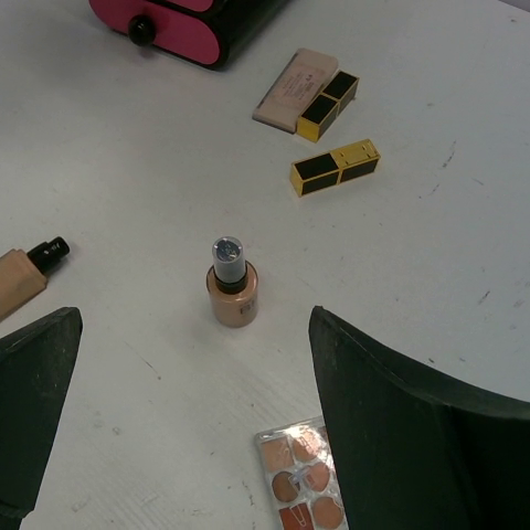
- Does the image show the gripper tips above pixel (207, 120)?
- No
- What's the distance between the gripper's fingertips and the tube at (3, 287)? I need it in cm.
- Approximately 24.9 cm
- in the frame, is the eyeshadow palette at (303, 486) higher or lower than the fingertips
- Lower
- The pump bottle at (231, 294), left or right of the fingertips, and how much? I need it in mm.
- Right: 19 mm
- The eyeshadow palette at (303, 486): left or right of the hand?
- Right
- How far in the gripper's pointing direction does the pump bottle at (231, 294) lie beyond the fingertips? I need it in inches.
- Approximately 3.6 in
